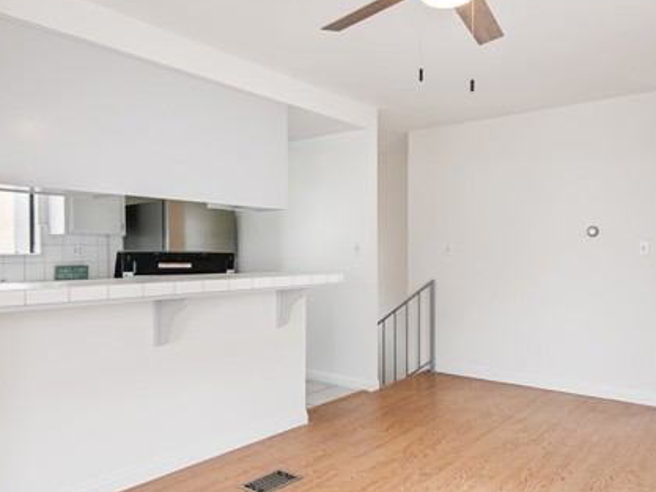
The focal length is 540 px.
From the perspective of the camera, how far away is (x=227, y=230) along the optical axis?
5.46 metres

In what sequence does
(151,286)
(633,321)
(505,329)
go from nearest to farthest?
(151,286), (633,321), (505,329)

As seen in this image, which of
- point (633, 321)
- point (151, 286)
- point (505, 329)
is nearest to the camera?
point (151, 286)

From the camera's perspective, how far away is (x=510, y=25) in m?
2.97

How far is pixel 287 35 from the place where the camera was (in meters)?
3.22

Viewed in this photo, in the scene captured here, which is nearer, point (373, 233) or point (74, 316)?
point (74, 316)

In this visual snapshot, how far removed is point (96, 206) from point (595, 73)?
149 inches

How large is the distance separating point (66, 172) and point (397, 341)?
4.35 m

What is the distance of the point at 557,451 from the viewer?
127 inches

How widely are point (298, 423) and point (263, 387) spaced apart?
43cm

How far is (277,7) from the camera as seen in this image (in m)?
2.87

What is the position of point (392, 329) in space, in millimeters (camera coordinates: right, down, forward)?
(789, 1014, 6500)

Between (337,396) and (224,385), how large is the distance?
149 centimetres

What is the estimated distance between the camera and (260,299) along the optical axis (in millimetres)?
3634

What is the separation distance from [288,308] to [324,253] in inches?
55.1

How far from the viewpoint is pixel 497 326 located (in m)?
5.01

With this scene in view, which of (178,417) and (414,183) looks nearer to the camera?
(178,417)

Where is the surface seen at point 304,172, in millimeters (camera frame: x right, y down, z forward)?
(-218, -710, 5289)

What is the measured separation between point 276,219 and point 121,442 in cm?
299

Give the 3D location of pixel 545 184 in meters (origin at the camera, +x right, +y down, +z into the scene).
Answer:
(1.94, -0.54, 4.73)

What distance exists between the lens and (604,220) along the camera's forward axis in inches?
173

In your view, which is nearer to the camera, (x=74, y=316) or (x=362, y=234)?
(x=74, y=316)

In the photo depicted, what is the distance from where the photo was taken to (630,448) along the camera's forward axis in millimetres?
3239
